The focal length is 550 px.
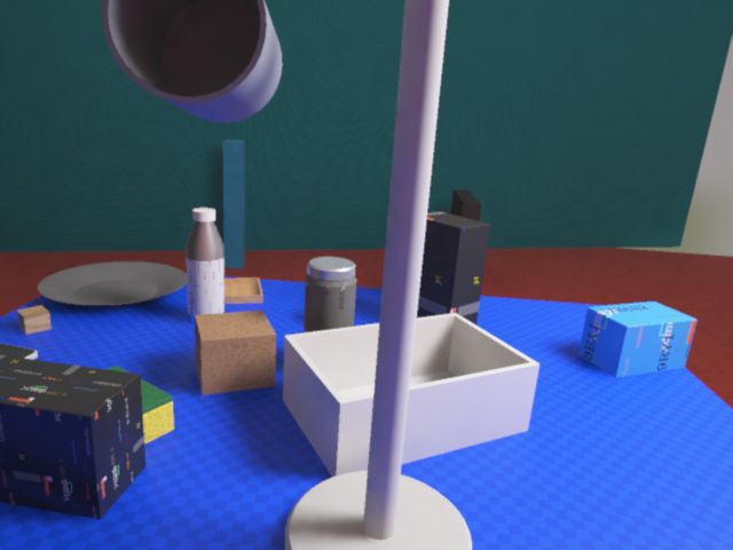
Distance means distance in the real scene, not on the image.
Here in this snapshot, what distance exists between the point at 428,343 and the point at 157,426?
12.61 inches

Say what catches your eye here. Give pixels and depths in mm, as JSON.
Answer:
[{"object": "bin", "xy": [431, 406], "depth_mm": 509}, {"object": "box", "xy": [235, 352], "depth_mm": 605}, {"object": "plate", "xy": [112, 284], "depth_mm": 914}]

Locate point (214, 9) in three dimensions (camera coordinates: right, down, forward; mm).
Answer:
(-95, -167, 343)

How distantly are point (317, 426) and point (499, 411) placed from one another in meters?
0.19

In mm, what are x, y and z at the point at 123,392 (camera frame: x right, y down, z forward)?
(-194, 93, 435)

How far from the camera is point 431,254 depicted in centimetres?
79.2

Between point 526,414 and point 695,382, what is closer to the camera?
point 526,414

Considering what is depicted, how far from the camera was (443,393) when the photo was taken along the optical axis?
511 millimetres

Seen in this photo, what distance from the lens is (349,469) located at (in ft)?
1.60

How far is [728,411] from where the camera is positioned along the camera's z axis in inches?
25.67

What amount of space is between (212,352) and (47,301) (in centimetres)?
40.2

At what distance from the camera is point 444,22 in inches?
12.03

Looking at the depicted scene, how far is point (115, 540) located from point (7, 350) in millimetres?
371

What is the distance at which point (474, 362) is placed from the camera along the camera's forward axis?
648mm

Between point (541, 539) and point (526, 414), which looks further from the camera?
point (526, 414)

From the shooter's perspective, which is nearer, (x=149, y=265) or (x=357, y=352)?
(x=357, y=352)

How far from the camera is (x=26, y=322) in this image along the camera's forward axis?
71.9 centimetres

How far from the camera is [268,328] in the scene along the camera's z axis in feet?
2.06
